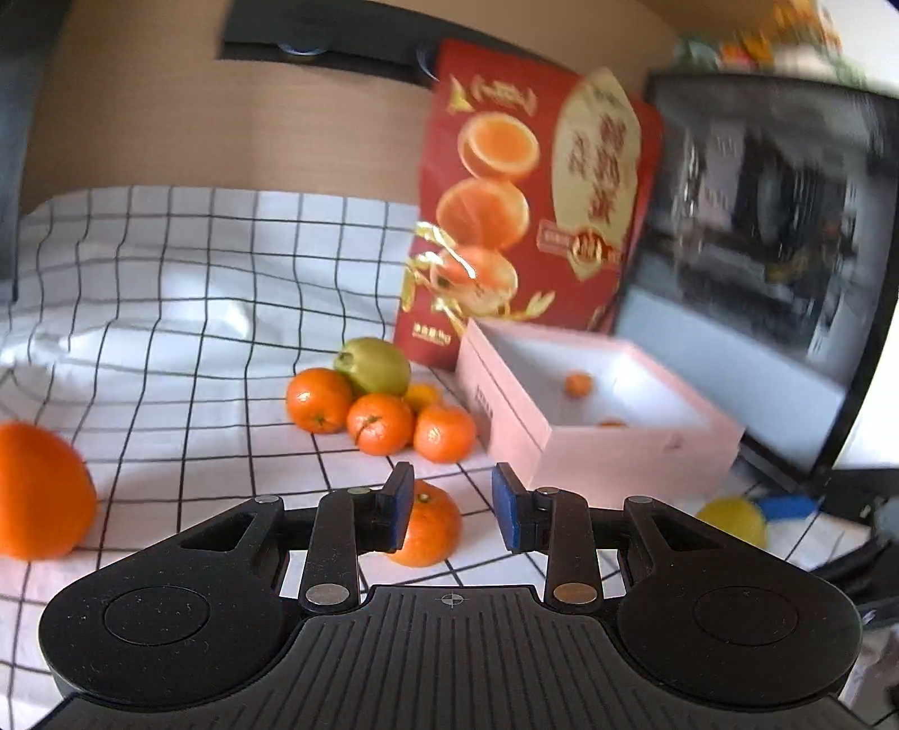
breadth of the small orange at x=319, y=393: 0.046 meters
d(the red snack bag at x=538, y=163, the small orange at x=319, y=393): 0.297 meters
